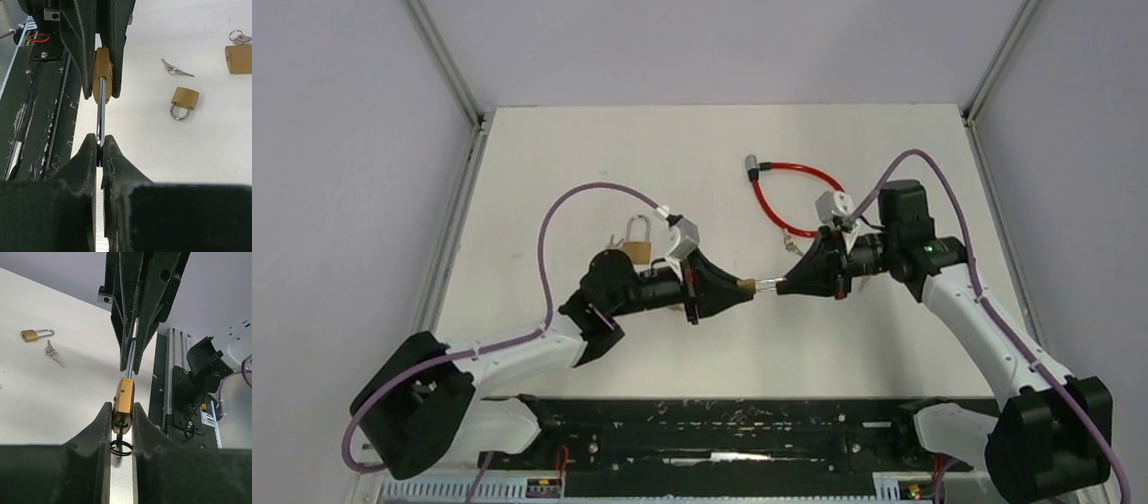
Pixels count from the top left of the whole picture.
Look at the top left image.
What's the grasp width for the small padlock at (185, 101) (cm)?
Something like 3.7 cm.

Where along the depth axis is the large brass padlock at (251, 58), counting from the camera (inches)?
Somewhere near 15.7 in.

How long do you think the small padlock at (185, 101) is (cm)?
Looks like 5.4 cm.

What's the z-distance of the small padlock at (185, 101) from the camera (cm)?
Estimated at 38.5 cm.

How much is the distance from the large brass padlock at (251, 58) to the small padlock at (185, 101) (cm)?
They're about 13.7 cm apart.

